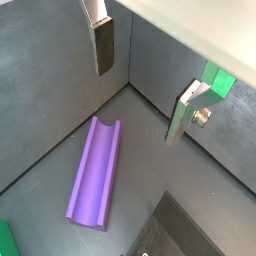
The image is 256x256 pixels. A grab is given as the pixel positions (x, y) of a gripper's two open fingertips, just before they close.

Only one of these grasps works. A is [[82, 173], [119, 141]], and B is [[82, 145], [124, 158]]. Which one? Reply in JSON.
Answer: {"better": "B", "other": "too_narrow"}

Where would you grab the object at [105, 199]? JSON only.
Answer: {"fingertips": [[76, 172], [121, 175]]}

